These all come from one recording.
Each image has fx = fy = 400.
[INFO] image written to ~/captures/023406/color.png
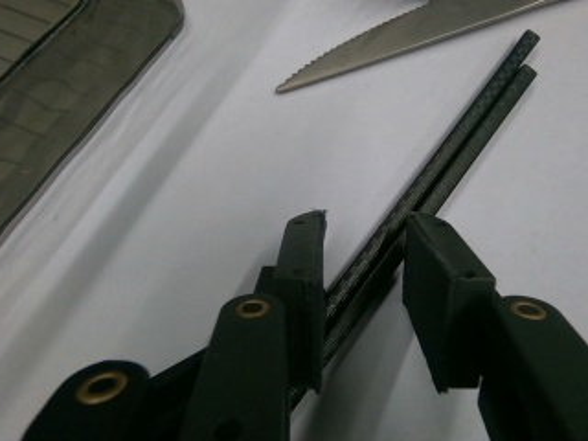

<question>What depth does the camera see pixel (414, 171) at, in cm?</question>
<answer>Looks like 12 centimeters.</answer>
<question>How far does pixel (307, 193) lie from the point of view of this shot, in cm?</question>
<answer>Estimated at 12 centimeters.</answer>
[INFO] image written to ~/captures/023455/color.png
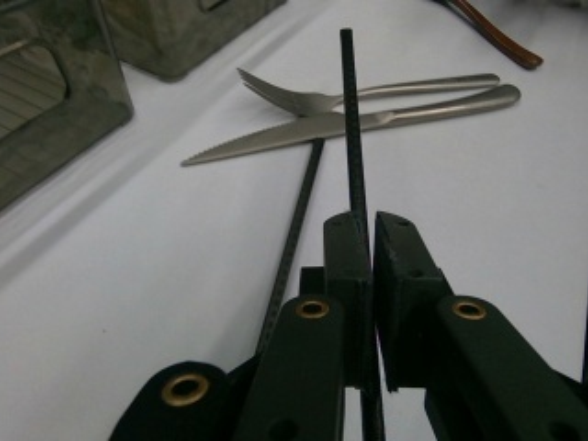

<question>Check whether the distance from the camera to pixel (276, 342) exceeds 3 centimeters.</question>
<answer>yep</answer>
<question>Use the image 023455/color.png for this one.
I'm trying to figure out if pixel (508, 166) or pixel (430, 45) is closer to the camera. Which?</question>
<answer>Pixel (508, 166), by the look of it.</answer>
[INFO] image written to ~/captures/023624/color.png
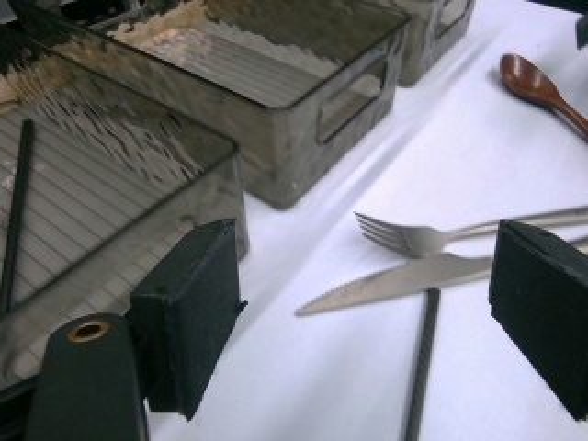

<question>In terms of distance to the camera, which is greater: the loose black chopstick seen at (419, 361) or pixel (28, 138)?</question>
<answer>Probably pixel (28, 138).</answer>
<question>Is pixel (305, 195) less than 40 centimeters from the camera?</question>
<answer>yep</answer>
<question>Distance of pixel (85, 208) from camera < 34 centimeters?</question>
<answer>yep</answer>
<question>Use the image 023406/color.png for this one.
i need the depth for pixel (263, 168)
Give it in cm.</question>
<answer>Estimated at 13 centimeters.</answer>
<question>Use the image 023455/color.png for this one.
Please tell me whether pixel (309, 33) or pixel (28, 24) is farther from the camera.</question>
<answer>I'd go with pixel (309, 33).</answer>
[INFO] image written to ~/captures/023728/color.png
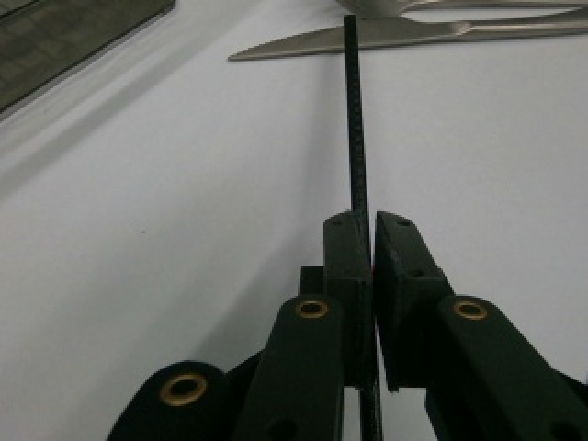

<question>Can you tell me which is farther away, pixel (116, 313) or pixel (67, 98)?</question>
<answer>That's pixel (67, 98).</answer>
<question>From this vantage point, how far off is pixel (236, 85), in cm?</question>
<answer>Roughly 19 centimeters.</answer>
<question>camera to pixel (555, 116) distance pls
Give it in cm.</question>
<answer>Roughly 19 centimeters.</answer>
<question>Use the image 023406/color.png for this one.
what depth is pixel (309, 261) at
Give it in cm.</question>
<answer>8 centimeters.</answer>
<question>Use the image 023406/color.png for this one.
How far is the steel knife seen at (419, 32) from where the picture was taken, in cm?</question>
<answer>It's 14 centimeters away.</answer>
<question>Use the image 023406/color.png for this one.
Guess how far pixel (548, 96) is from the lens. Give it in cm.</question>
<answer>It's 13 centimeters away.</answer>
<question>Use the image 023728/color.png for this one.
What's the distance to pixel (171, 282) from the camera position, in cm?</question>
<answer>About 14 centimeters from the camera.</answer>
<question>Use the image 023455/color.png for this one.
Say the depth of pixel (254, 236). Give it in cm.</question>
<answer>20 centimeters, roughly.</answer>
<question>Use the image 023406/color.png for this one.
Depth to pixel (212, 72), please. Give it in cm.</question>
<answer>I'd say 14 centimeters.</answer>
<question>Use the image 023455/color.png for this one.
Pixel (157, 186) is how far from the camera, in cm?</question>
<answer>Maybe 21 centimeters.</answer>
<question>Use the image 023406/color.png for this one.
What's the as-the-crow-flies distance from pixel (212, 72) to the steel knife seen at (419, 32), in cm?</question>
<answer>I get 8 centimeters.</answer>
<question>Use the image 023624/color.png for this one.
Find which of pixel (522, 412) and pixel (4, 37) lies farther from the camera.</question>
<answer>I think pixel (4, 37).</answer>
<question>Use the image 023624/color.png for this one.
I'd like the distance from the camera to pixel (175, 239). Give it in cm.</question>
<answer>18 centimeters or so.</answer>
